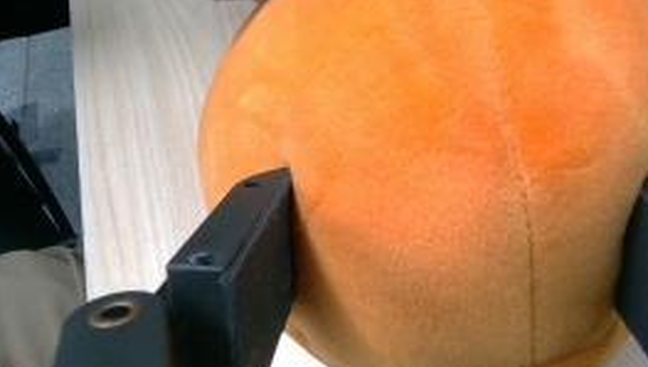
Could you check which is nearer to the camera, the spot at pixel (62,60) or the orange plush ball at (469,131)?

the orange plush ball at (469,131)

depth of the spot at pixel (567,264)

76 mm

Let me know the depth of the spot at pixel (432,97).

78 mm

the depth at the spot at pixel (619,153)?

73 mm

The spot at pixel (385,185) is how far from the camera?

79 mm

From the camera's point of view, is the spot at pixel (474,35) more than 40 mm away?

yes

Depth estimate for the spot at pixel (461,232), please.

75 mm

